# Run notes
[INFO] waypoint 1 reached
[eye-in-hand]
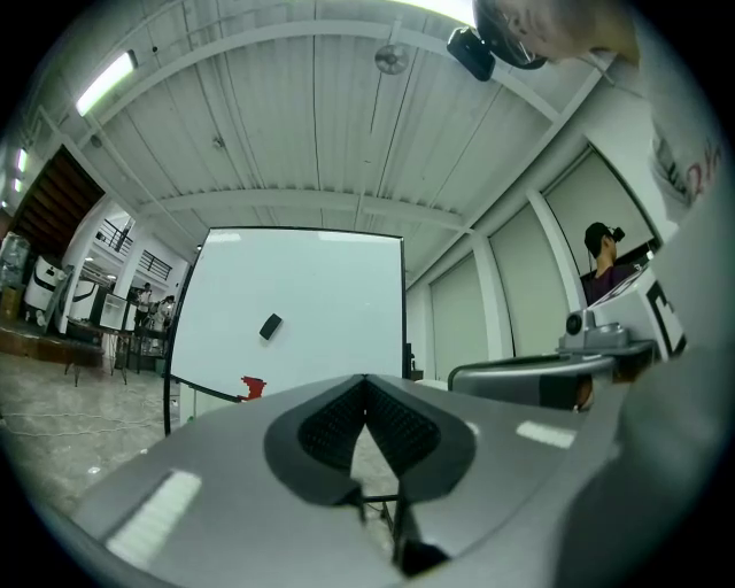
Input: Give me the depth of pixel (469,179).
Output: Approximately 1489 mm
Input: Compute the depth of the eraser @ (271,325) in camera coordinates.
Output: Approximately 635 mm
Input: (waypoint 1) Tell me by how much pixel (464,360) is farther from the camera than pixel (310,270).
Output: Approximately 1434 mm
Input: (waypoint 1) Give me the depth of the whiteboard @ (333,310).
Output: Approximately 689 mm
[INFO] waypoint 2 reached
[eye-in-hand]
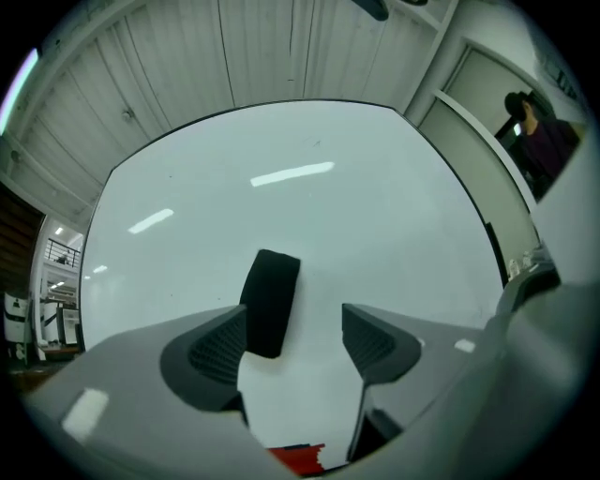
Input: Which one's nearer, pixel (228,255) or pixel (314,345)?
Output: Pixel (314,345)
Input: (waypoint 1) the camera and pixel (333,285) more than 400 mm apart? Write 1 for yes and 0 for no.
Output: 1
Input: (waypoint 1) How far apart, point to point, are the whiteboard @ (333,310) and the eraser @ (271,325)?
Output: Approximately 259 mm
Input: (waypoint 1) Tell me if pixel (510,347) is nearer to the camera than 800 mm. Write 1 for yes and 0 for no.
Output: 0
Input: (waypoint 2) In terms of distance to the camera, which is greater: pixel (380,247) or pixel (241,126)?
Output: Pixel (241,126)
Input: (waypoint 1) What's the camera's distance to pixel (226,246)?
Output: Approximately 712 mm
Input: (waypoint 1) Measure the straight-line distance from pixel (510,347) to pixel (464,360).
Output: Approximately 831 mm
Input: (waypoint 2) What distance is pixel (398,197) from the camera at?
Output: Approximately 223 mm
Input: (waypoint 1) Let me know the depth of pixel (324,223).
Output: Approximately 2191 mm
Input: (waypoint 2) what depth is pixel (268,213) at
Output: Approximately 196 mm
